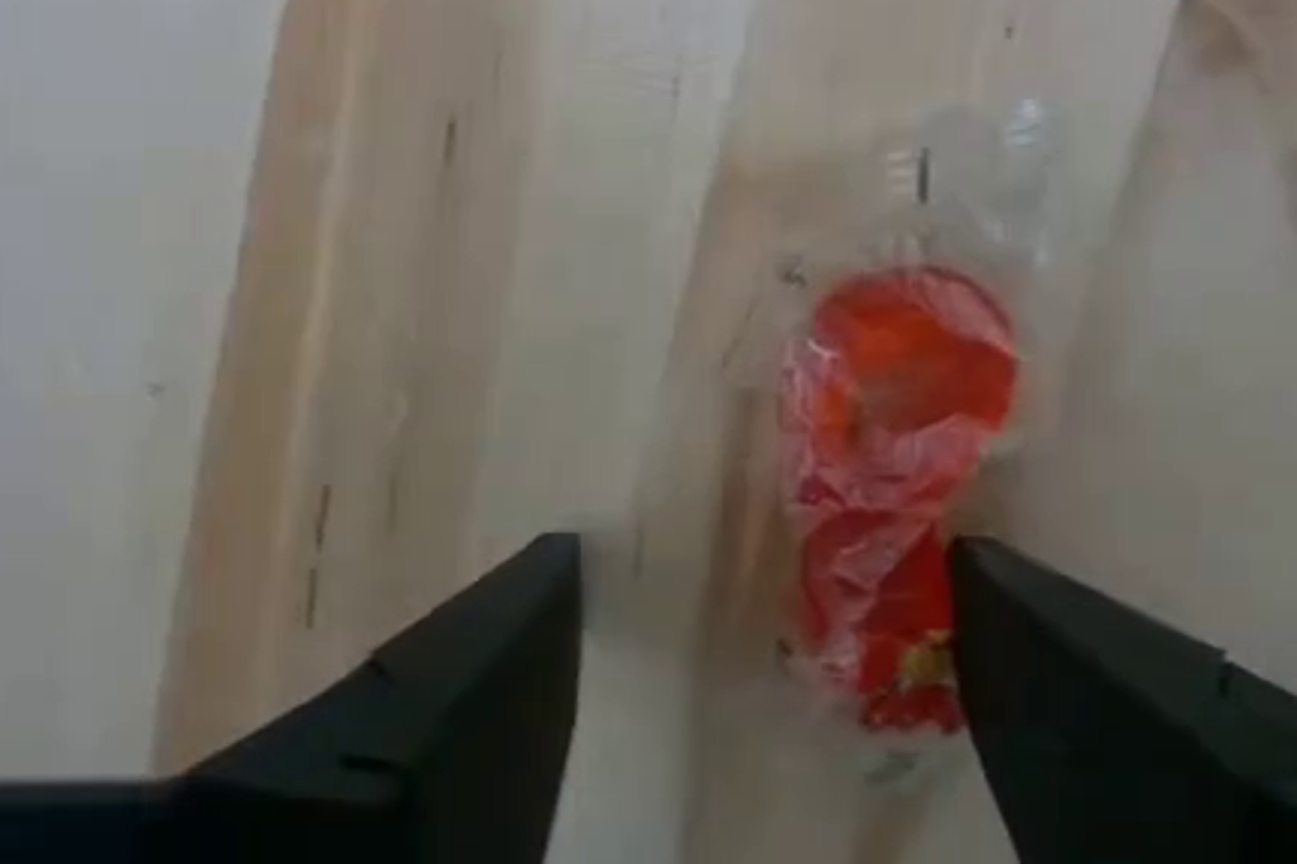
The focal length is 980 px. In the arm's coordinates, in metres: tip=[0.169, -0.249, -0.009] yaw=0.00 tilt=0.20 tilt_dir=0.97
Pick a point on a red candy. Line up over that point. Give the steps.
Red candy: at (892, 489)
Going straight down, the gripper lands at: (770, 579)
Error right in the picture ~ 0.012 m
Error up in the picture ~ 0.011 m
Picture right, in the arm's axes = (cos(yaw), sin(yaw)) = (cos(0.00), sin(0.00)) = (1.000, 0.000)
Picture up, in the arm's axes = (-sin(yaw), cos(yaw)) = (0.000, 1.000)
Move = error right * picture right + error up * picture up = 0.012 * (1.000, 0.000) + 0.011 * (0.000, 1.000) = (0.012, 0.011) m
Goal = tip + move = (0.169, -0.249) + (0.012, 0.011) = (0.181, -0.238) m
Distance to move = sqrt(0.012**2 + 0.011**2) = 0.016 m
Lined up before moving (within 0.02 m)? 0.016 < 0.02, so yes
